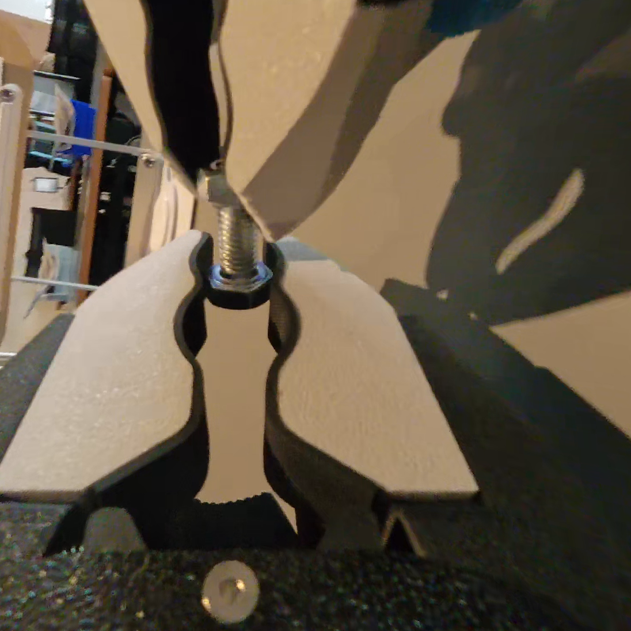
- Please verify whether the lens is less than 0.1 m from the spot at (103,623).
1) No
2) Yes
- 2
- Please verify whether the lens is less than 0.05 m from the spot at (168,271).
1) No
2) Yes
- 1
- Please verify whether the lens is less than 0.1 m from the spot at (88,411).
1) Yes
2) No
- 1
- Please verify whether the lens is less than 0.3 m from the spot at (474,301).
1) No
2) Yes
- 2
